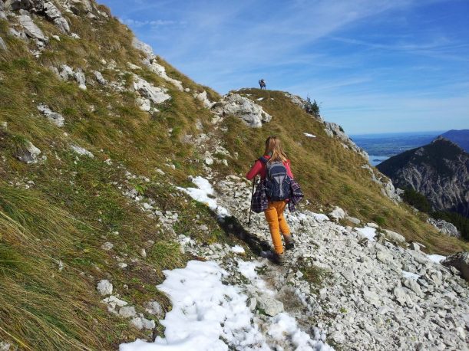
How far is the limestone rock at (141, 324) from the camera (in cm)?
431.6
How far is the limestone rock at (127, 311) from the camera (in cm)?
431.6
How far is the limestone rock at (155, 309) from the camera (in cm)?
468.8
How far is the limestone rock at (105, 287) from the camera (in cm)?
447.3
